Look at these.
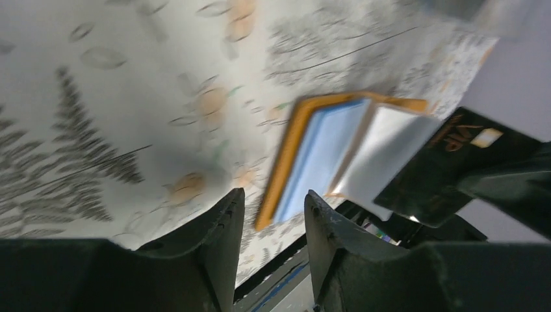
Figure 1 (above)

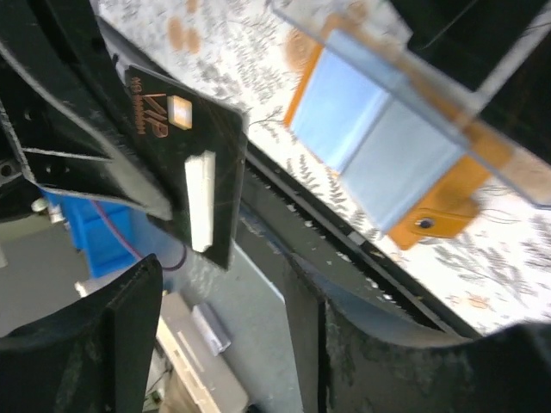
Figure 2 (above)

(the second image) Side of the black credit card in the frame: left.
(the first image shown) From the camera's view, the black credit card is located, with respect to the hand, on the right.
